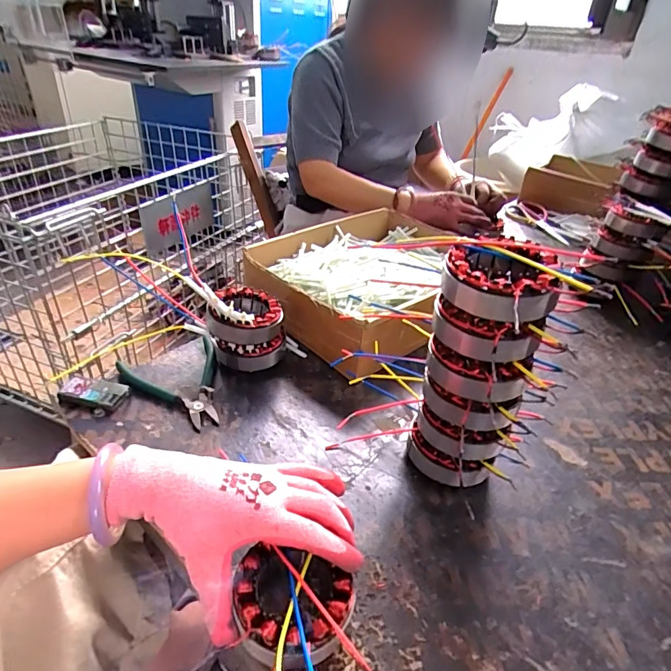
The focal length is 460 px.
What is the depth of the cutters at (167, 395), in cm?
52.9
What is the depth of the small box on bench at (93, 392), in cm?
51.4
